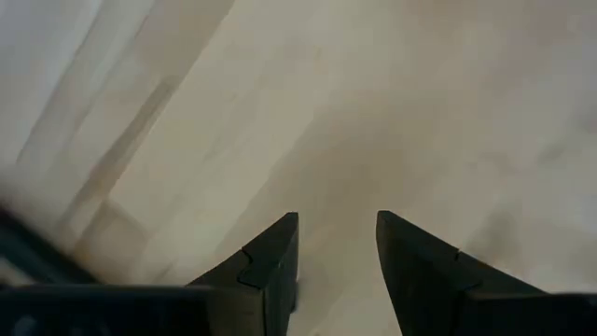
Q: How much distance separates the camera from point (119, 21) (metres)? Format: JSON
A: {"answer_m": 0.221}
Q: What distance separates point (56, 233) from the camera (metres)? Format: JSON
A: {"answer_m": 0.234}
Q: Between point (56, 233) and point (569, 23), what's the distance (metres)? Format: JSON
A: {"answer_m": 0.405}
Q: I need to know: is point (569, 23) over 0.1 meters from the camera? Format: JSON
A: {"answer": true}
